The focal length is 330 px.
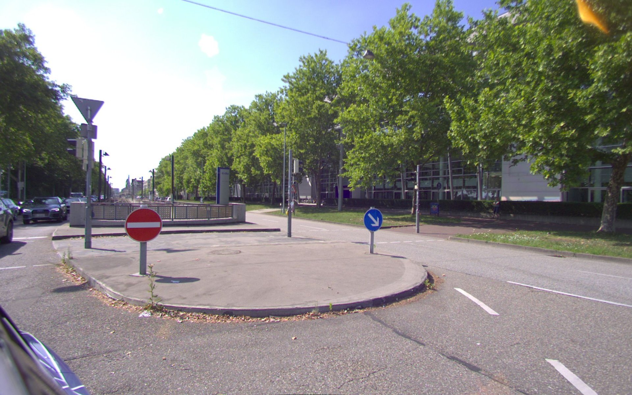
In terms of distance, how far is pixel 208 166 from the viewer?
186 ft

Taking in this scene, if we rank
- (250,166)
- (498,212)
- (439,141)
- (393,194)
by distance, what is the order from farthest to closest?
(393,194)
(250,166)
(498,212)
(439,141)

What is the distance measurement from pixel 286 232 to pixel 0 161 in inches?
1720

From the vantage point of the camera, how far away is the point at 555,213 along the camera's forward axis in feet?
80.0

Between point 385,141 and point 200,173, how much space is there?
56.3 metres

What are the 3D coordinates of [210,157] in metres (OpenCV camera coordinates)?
(-19.23, -7.16, 62.86)

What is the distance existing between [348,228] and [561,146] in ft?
36.4

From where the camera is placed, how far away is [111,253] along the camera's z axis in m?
8.03

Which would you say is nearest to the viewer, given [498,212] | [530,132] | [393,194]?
[530,132]

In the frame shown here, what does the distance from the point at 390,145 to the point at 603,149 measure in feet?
36.2

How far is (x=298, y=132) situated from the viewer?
3509 centimetres

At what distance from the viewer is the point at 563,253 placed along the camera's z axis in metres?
11.0

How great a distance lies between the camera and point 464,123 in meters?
17.3

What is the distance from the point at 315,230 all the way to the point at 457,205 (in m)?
19.1

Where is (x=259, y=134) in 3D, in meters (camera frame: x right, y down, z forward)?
(-6.72, -7.76, 42.65)

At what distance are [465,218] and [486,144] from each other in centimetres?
1412

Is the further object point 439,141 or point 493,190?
point 493,190

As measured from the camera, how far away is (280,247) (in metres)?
9.42

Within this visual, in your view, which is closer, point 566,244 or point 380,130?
point 566,244

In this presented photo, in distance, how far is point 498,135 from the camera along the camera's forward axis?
54.5ft

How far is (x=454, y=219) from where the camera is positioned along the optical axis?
25865 millimetres

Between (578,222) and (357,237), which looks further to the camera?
(578,222)

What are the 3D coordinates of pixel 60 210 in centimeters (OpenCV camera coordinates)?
(-1549, 83, 2027)
